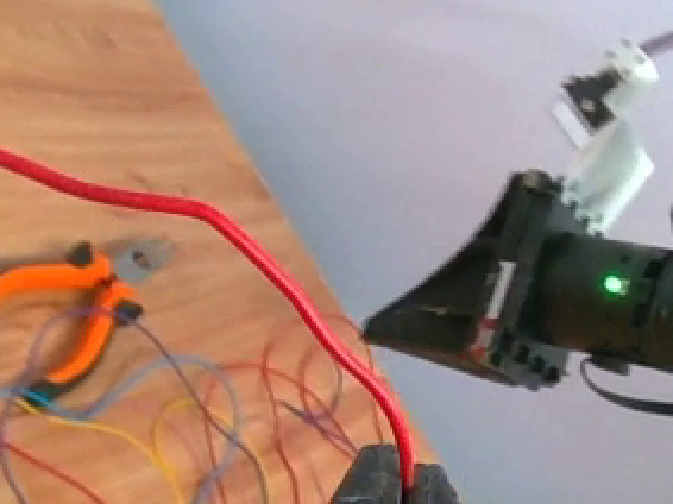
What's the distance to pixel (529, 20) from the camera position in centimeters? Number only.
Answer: 70.0
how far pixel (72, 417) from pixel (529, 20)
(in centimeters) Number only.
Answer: 44.7
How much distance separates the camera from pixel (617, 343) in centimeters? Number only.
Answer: 40.2
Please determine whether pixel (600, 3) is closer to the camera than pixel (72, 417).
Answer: no
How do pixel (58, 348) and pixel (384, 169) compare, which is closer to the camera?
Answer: pixel (58, 348)
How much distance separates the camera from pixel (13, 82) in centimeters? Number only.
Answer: 55.6
